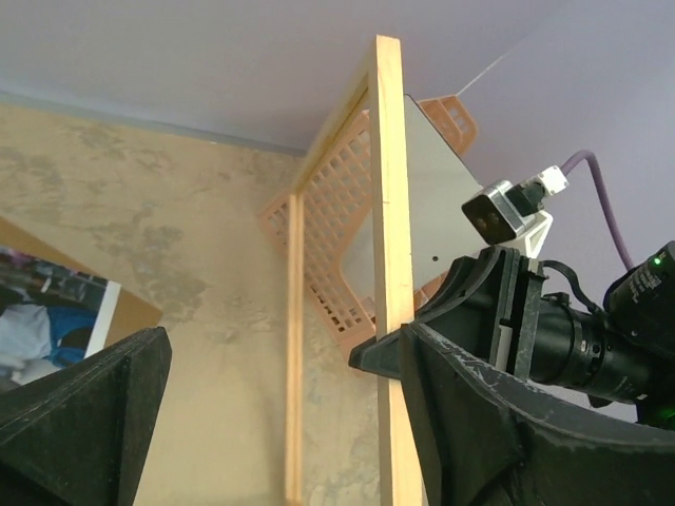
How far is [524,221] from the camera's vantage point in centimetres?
33.4

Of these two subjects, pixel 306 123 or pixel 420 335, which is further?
pixel 306 123

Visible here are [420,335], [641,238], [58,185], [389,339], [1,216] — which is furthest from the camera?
[641,238]

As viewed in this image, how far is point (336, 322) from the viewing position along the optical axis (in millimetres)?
743

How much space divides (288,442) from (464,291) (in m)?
0.38

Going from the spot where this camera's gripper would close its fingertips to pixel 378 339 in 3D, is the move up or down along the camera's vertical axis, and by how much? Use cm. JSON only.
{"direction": "down", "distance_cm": 3.1}

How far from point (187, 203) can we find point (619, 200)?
68.6 centimetres

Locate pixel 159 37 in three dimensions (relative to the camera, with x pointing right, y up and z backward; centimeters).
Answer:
(-24.0, 29.0, -59.5)

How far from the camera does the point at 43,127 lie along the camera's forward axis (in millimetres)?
581

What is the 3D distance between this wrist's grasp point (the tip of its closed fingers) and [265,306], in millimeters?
556

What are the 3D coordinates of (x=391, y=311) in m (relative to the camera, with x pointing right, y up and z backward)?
(0.035, -0.038, -0.295)

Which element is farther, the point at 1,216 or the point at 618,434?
the point at 1,216

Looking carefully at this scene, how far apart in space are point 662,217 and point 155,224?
756mm

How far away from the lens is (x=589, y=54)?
78.7 centimetres

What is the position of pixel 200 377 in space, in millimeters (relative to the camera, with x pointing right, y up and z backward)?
(-177, -161, -573)

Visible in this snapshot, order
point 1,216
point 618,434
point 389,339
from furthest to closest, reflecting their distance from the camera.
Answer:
point 1,216
point 389,339
point 618,434

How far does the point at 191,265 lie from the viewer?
638 millimetres

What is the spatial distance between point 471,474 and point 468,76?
3.093 feet

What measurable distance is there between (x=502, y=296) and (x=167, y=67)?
22.70 inches

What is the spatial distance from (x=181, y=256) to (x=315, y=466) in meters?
0.35

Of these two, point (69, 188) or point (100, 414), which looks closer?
point (100, 414)

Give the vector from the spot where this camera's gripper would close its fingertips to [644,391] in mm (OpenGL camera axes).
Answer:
(228, -69, -174)

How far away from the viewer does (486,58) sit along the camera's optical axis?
0.88 metres

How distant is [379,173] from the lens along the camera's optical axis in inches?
12.38

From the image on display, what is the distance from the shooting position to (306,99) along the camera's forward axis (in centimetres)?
81.1

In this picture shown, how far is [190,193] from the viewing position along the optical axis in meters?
0.69

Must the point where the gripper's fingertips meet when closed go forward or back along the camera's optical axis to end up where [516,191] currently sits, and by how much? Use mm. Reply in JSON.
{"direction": "forward", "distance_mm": 187}
